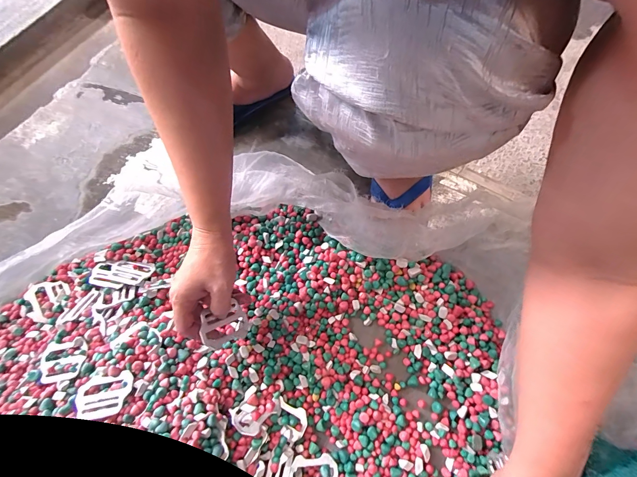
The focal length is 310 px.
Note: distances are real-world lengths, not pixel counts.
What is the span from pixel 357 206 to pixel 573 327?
245 millimetres

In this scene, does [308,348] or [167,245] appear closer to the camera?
[308,348]

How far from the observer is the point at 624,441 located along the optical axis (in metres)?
0.324

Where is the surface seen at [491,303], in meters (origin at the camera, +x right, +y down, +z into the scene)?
(0.235, 0.088, 0.427)

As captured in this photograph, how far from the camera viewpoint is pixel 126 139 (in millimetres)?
571

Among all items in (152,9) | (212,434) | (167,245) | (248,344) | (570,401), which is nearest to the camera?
(152,9)

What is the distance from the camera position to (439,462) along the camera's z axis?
0.374 meters

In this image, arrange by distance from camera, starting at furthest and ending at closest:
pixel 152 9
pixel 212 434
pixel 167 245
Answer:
pixel 167 245, pixel 212 434, pixel 152 9

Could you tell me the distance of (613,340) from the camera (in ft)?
0.753

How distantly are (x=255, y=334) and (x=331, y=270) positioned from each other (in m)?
0.133

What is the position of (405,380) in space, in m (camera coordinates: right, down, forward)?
(0.113, 0.185, 0.407)

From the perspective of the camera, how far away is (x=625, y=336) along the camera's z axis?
225 mm

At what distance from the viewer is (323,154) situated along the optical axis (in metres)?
0.547

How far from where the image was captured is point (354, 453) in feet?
1.237

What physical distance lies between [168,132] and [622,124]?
31.5 centimetres

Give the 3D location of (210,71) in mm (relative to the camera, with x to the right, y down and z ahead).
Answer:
(-98, -151, 285)

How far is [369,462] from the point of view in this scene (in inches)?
14.67

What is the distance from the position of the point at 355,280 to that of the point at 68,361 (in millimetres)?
377

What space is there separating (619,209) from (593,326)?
0.360 ft

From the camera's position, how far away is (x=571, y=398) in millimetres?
251

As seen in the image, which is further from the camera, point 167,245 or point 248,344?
point 167,245

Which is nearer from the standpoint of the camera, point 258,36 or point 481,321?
point 481,321

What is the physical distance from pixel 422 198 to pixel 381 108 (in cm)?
31.8
